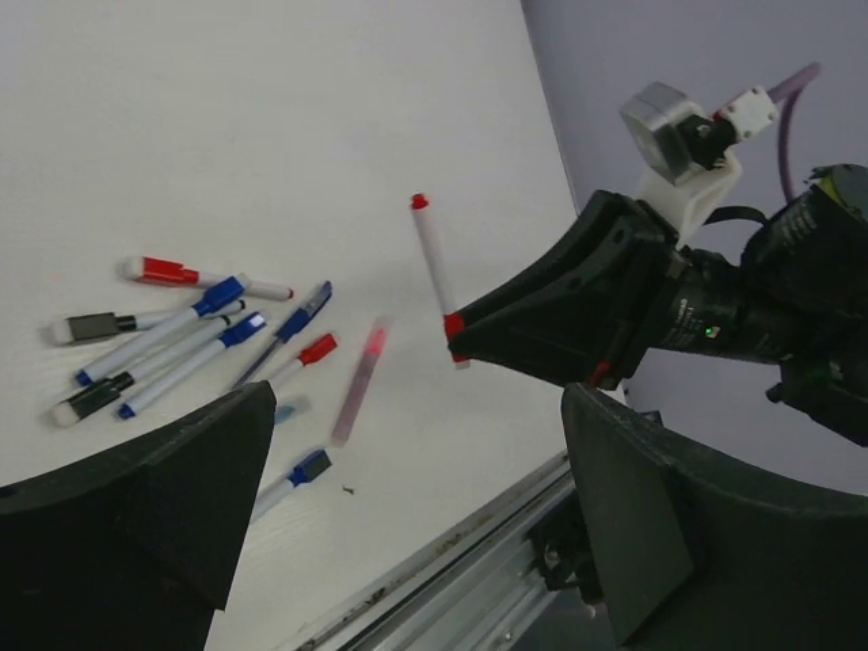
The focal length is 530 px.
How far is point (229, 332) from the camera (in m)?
0.338
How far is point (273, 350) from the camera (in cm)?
36.3
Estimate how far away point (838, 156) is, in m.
0.651
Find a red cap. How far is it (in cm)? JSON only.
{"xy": [327, 342], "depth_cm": 39.0}
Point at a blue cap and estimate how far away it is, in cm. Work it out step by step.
Position in the image: (251, 324)
Opposite edges: (224, 342), (264, 316)
Size in the image = sqrt((264 - 224)**2 + (342 - 316)**2) = 48 px
Actual size ~ 3.1 cm
Depth = focal length * actual size / size in the image = 530 * 3.1 / 48 = 34.2 cm
